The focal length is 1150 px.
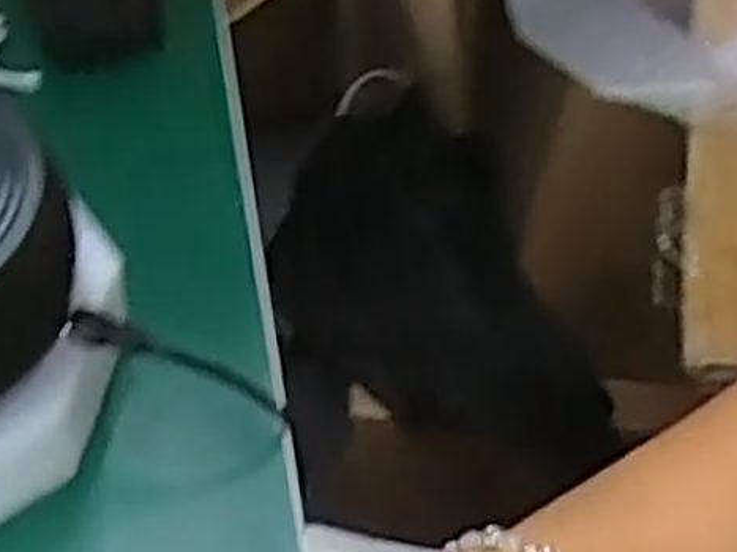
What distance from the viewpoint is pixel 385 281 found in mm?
750

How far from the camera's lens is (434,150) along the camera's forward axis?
0.80 meters

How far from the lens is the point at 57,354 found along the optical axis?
0.32 m

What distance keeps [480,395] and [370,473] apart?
85mm

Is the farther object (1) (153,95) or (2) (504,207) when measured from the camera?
(2) (504,207)

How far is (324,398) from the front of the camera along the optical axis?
741mm

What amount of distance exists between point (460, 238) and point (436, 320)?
0.06 meters

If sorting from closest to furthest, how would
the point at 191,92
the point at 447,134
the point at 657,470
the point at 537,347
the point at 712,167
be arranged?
1. the point at 657,470
2. the point at 712,167
3. the point at 191,92
4. the point at 537,347
5. the point at 447,134

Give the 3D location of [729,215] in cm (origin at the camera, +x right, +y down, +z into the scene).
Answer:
(13.2, -2.3, 45.7)

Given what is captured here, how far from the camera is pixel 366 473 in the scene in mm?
742

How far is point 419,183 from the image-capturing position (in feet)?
2.56

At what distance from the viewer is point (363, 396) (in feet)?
2.42

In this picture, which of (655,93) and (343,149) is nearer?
(655,93)

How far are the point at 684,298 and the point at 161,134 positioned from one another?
0.734 ft

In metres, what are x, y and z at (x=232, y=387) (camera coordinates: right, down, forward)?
(-0.041, 0.034, 0.347)

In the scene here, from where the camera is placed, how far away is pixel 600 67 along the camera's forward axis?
0.41 meters

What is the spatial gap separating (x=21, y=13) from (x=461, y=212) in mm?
359

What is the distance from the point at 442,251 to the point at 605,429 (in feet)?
0.47

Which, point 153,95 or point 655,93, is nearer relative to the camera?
point 655,93

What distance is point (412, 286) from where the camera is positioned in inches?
29.33

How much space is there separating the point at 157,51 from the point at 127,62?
0.01 meters

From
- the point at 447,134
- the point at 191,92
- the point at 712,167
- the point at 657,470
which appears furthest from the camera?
the point at 447,134

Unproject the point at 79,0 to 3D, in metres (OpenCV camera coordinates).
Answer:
(-0.123, -0.118, 0.477)
